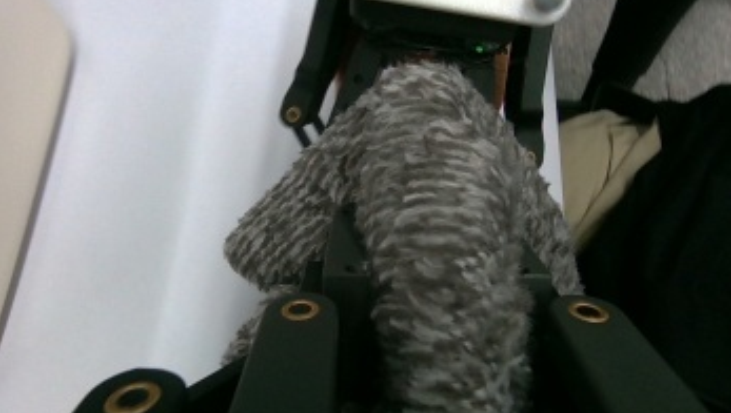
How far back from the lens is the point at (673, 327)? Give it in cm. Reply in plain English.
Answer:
The point at (673, 327) has a depth from the camera of 28.8 cm.
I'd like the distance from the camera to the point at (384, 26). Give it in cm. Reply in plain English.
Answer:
The depth of the point at (384, 26) is 14.3 cm.
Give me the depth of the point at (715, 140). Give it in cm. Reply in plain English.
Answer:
In this image, the depth of the point at (715, 140) is roughly 34.0 cm.
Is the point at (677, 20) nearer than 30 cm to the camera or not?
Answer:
No.
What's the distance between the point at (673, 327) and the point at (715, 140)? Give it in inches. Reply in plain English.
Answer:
The estimated distance from the point at (715, 140) to the point at (673, 327) is 6.1 in.
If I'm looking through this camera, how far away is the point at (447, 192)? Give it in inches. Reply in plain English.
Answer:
Seen from the camera, the point at (447, 192) lies at a depth of 3.1 in.
